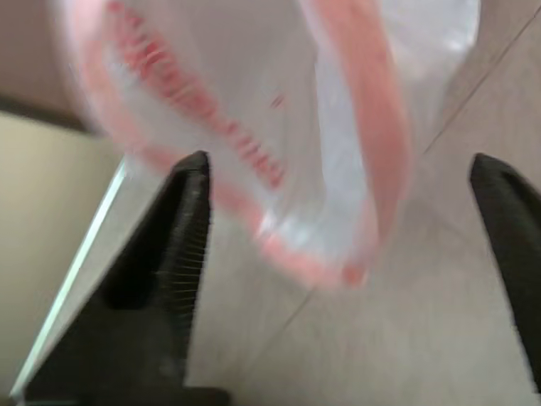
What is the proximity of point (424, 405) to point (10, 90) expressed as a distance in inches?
24.25

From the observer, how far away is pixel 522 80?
51.1 centimetres

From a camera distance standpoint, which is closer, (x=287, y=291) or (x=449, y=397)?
(x=449, y=397)

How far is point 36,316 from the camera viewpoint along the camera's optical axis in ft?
3.155

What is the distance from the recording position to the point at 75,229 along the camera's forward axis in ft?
2.969

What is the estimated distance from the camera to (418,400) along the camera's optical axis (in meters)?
0.547

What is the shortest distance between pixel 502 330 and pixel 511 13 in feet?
1.233

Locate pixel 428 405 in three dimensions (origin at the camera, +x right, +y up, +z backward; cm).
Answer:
(18.9, -24.2, -53.9)

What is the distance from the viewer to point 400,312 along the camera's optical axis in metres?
0.572

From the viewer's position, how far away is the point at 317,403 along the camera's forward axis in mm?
624

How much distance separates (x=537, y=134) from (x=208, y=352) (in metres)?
0.568

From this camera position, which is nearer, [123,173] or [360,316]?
[360,316]

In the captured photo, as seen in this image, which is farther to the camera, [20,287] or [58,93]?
[20,287]

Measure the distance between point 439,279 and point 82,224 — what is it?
26.55 inches

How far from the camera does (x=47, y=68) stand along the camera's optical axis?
0.570 meters

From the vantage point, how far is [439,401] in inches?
20.96

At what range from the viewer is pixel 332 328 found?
24.62 inches

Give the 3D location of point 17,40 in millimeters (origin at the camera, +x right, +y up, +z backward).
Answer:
(-284, 183, -531)

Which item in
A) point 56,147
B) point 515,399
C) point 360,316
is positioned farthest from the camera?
point 56,147

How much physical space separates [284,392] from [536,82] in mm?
522

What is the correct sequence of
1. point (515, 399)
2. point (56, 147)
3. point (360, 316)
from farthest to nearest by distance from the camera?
point (56, 147), point (360, 316), point (515, 399)

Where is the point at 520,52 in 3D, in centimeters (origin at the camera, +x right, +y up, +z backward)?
(29.7, 17.9, -51.3)

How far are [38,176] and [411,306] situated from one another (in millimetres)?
630
